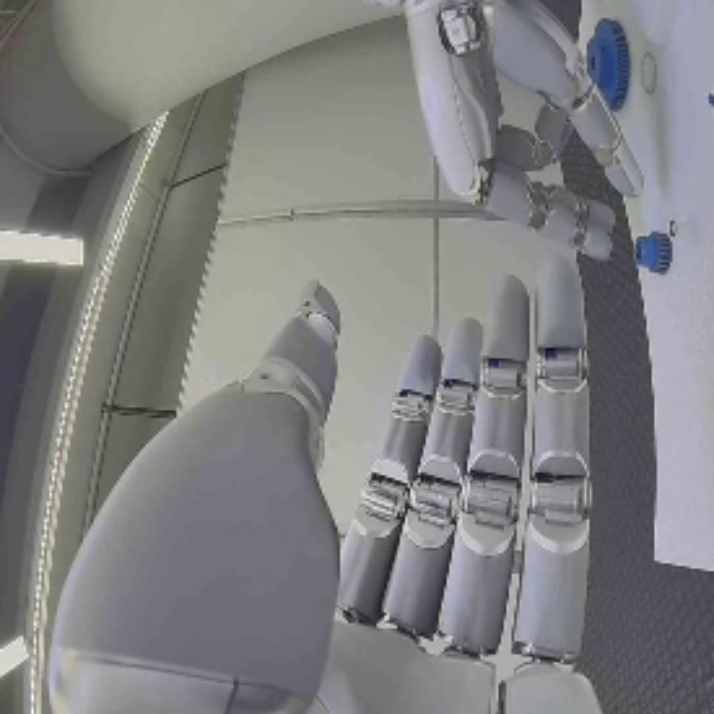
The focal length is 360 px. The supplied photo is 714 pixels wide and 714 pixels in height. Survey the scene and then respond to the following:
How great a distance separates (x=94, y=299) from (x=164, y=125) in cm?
83.1

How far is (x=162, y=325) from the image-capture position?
1.443 meters

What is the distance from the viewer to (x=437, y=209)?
99.6 cm

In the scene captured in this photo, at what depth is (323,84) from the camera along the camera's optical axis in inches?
47.00

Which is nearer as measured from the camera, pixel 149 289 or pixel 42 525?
pixel 42 525

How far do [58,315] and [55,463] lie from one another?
54.5 cm

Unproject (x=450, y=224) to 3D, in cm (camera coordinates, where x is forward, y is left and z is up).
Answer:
(98.1, -26.7, 30.3)

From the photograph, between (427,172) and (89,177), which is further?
(89,177)

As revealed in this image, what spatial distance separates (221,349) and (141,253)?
900mm

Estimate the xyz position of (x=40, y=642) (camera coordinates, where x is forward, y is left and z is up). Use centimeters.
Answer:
(90.9, 136.0, -95.8)

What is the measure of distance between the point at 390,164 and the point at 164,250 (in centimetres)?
112.4

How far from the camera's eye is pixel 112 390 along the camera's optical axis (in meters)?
1.441

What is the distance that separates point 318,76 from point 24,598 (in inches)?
83.67

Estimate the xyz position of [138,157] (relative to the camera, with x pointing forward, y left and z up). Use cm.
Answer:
(133.9, 95.5, 76.6)

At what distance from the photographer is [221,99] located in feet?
5.799

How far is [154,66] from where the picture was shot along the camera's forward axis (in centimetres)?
103.8

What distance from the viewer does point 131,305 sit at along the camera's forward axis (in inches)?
59.39

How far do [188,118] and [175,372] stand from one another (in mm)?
1204

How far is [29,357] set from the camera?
128.8 centimetres

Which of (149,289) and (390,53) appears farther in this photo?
(149,289)

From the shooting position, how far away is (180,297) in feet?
4.736
